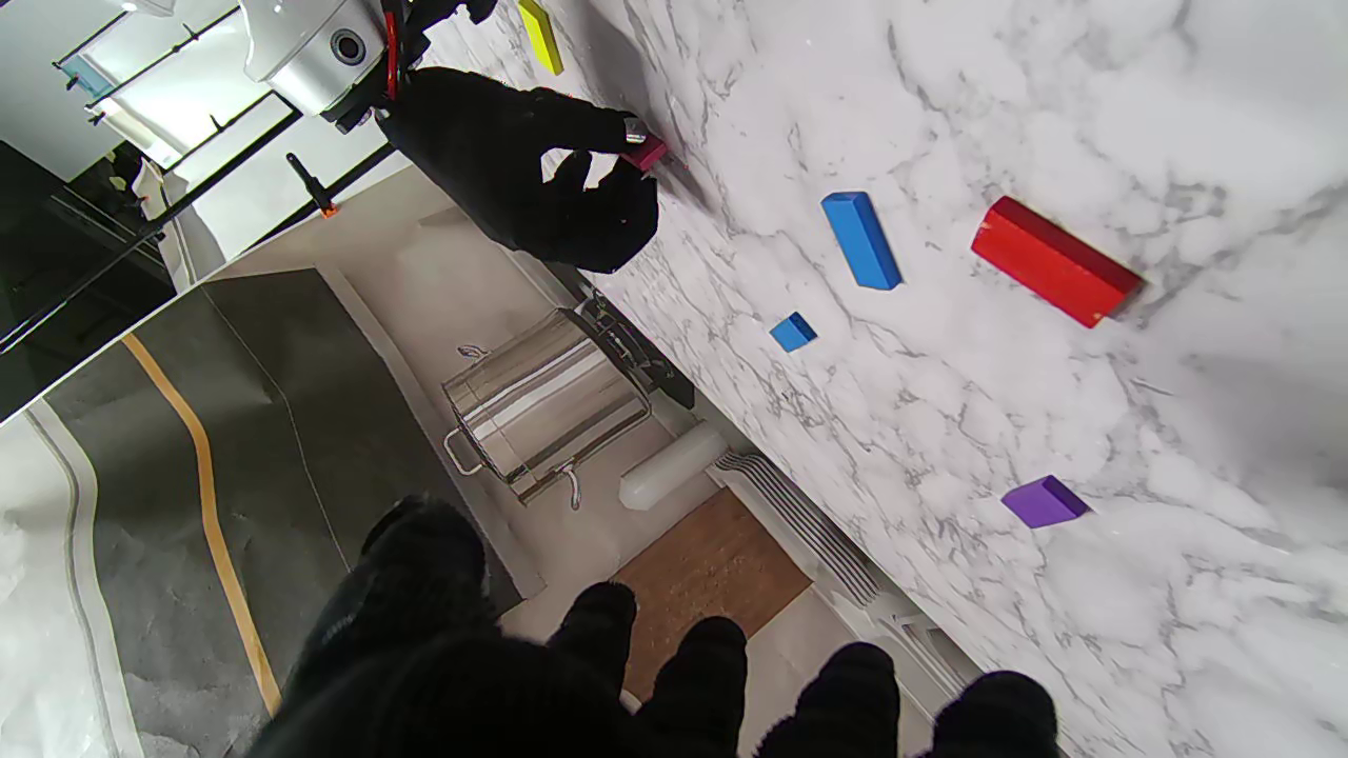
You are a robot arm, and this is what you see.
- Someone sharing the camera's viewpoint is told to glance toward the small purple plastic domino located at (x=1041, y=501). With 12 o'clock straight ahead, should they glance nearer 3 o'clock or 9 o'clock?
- 3 o'clock.
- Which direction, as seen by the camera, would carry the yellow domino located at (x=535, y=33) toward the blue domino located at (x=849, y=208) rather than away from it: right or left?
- Right.
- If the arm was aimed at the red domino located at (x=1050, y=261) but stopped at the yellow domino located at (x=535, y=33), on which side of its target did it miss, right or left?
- Left.
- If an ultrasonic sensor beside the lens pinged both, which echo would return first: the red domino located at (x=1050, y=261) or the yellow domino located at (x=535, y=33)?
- The red domino.
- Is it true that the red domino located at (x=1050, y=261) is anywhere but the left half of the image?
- Yes.
